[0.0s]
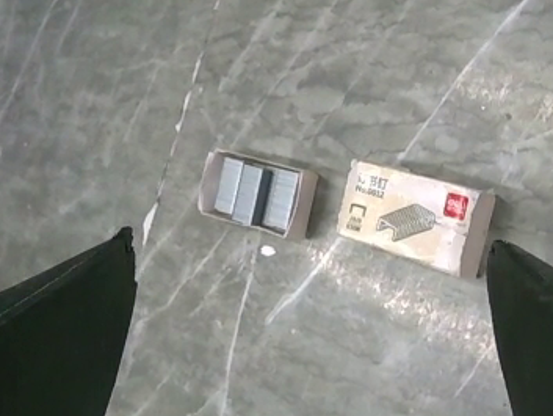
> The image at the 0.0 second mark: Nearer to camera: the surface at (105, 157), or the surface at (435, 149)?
Of the surface at (105, 157) and the surface at (435, 149), the shallower in depth is the surface at (435, 149).
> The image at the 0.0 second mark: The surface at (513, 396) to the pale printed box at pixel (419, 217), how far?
The straight-line distance between the surface at (513, 396) and the pale printed box at pixel (419, 217) is 9.9 centimeters.
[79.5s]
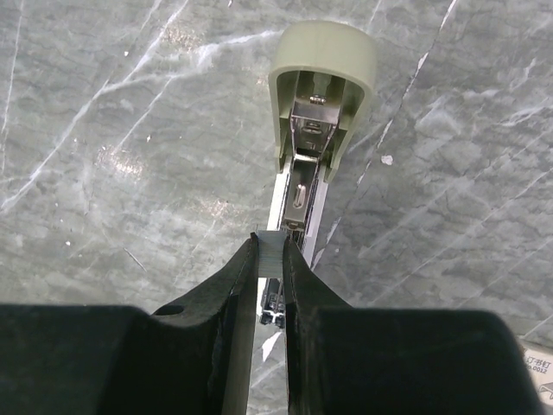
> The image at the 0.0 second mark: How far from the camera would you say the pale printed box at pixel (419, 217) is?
The distance from the camera to the pale printed box at pixel (419, 217) is 22.0 centimeters.
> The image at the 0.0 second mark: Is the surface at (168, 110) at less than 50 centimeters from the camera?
yes
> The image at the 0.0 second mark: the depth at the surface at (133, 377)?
The surface at (133, 377) lies at roughly 34.2 centimeters from the camera.
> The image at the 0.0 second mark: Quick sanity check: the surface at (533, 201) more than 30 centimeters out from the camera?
no
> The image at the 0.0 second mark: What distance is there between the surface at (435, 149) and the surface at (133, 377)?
The distance from the surface at (435, 149) to the surface at (133, 377) is 20.8 centimeters.
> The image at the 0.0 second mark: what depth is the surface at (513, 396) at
The estimated depth of the surface at (513, 396) from the camera is 12.7 centimeters.
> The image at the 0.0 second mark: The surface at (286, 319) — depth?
The z-distance from the camera to the surface at (286, 319) is 27.8 centimeters.
